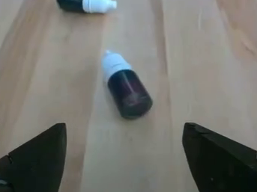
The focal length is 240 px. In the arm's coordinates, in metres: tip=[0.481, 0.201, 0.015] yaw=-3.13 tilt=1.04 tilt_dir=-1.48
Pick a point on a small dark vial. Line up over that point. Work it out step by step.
Small dark vial: pixel (124, 86)
Spot straight below the gripper: (133, 155)
Offset right in the image ≈ -0.002 m
Offset up in the image ≈ 0.032 m
Image right, in the arm's axes = (cos(yaw), sin(yaw)) = (cos(-3.13), sin(-3.13)) = (-1.000, -0.012)
Image up, in the arm's axes = (-sin(yaw), cos(yaw)) = (0.012, -1.000)
Move = offset right · image right + offset up · image up = -0.002 · (-1.000, -0.012) + 0.032 · (0.012, -1.000) = (0.002, -0.032) m
Goal = tip + move = (0.481, 0.201) + (0.002, -0.032) = (0.483, 0.169) m
Distance to move = √(0.002² + (-0.032)²) = 0.032 m
Already lined up (within 0.02 m)? 0.032 ≥ 0.02, so no
